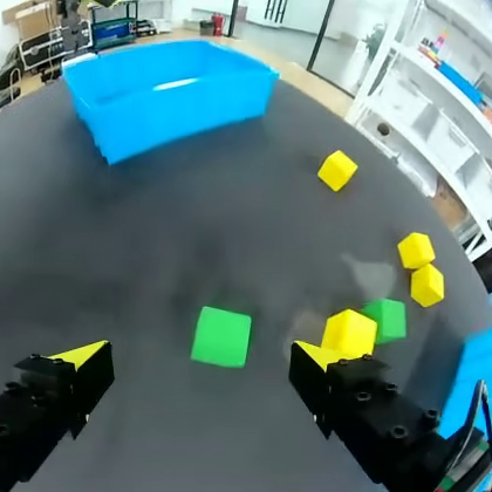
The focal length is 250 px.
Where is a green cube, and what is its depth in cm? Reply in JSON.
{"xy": [223, 335], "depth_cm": 12.9}
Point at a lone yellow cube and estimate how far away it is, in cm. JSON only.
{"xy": [337, 169], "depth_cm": 21.8}
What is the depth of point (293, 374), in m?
0.099
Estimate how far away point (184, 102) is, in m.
0.202
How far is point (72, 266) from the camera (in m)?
0.166
